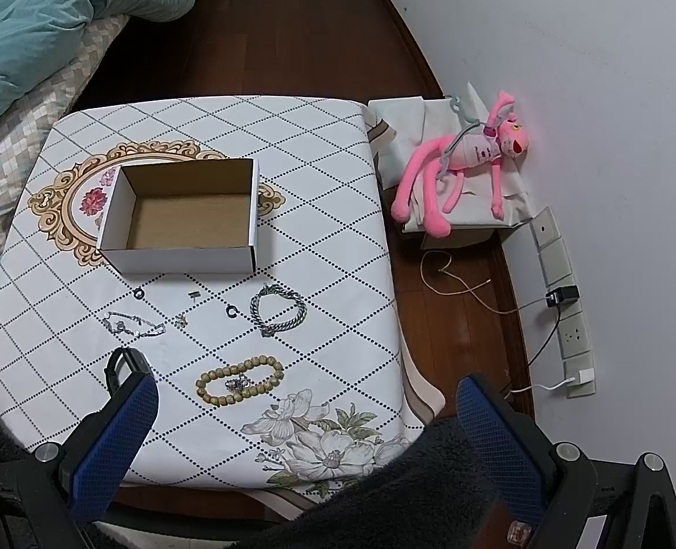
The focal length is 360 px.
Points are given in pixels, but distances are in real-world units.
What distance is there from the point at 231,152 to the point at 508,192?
694 mm

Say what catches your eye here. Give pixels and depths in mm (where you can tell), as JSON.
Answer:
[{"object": "white diamond-patterned table", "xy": [339, 203], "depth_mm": 475}, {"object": "black band", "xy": [118, 363]}, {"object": "pink plush toy", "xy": [472, 158], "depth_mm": 823}, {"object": "thin silver chain", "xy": [134, 323]}, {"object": "silver chain bracelet", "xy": [278, 311]}, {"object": "wooden bead bracelet", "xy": [240, 378]}]

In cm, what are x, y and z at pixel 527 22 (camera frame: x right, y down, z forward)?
(49.3, -62.5, 63.6)

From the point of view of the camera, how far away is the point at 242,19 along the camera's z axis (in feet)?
4.377

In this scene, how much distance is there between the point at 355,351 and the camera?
40.2cm

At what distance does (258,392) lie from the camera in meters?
0.363

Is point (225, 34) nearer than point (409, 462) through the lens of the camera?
No

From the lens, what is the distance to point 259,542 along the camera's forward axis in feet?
0.933

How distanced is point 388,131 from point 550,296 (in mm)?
474

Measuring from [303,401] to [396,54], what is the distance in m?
1.534

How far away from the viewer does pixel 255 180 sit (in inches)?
15.13

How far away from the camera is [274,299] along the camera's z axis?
410mm

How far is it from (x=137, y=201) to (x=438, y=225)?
1.867 feet

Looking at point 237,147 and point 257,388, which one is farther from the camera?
point 237,147

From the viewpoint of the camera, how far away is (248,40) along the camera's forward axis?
49.59 inches

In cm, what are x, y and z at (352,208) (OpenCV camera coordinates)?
(2.0, -8.8, 47.4)

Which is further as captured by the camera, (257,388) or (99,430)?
(257,388)

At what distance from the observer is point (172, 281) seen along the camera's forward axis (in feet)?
1.299
